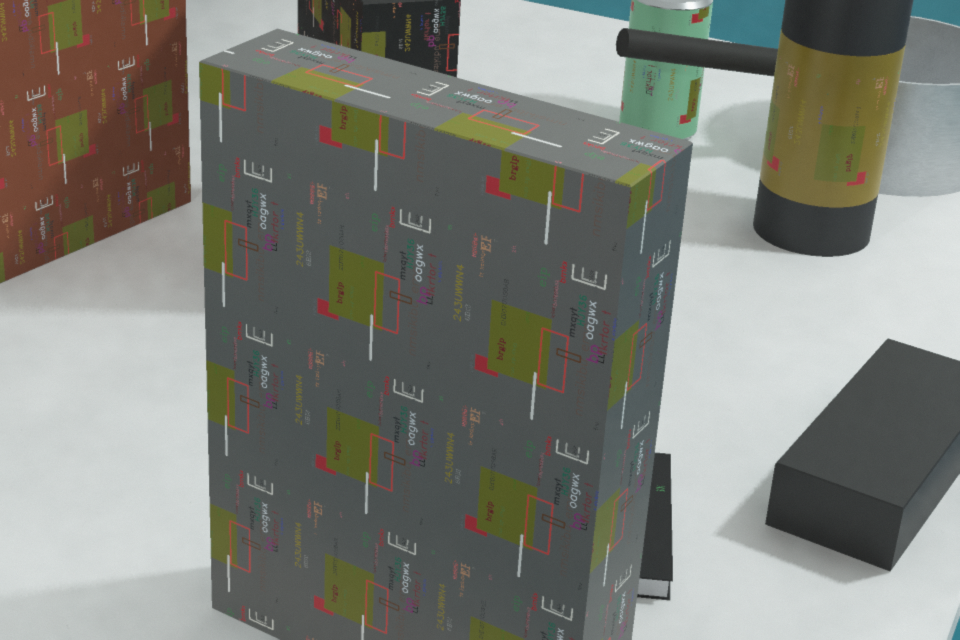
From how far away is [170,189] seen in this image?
1.27 meters

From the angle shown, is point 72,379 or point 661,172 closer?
point 661,172

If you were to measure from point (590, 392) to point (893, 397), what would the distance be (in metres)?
0.38

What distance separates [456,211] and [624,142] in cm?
7.2

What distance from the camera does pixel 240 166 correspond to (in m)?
0.74

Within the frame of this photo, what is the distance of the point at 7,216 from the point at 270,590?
0.42 m

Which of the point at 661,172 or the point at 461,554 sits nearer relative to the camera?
the point at 661,172

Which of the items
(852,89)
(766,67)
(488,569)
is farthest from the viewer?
(766,67)

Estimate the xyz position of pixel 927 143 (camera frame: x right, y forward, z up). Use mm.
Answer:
(350, 1351, 138)

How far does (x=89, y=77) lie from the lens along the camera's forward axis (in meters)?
1.17

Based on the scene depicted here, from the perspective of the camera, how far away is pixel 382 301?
2.398ft

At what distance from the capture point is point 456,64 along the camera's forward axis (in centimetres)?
108.5

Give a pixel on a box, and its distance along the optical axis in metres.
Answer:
[428, 348], 0.728 metres

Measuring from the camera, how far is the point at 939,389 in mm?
1024

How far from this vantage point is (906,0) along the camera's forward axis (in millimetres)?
1191

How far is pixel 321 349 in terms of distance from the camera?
76.1 centimetres

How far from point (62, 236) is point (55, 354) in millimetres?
137

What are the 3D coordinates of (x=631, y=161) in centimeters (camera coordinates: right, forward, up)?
(5.8, 66.3, 6.1)
